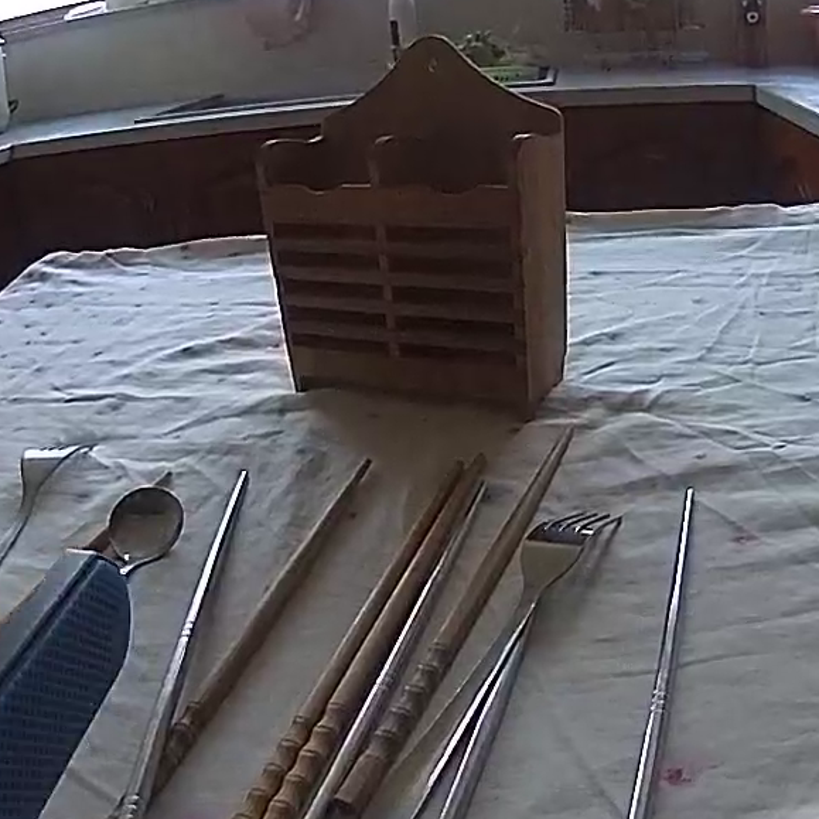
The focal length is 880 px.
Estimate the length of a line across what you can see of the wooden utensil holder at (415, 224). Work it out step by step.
Physical size: about 18.7 cm
Opposite edges: (409, 49), (414, 394)
Apparent size = sqrt((414 - 409)^2 + (394 - 49)^2) = 345 px
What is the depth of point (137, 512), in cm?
34.3
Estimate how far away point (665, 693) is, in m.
0.24
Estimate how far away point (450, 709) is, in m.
0.25
